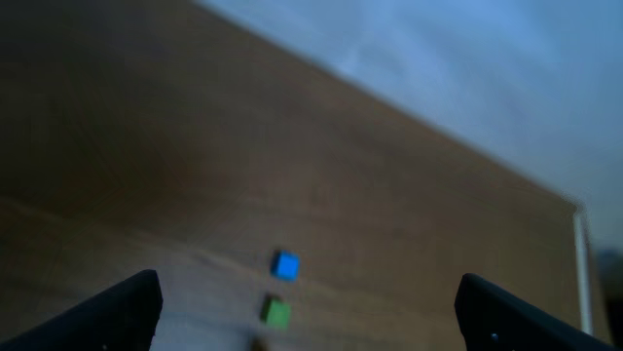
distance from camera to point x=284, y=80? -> 554mm.
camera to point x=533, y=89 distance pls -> 544mm.
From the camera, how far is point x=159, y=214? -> 390mm.
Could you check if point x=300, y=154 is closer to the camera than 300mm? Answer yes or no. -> No.
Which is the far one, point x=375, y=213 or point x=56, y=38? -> Point x=375, y=213.
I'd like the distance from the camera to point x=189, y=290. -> 374mm.
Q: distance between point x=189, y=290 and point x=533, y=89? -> 632mm.
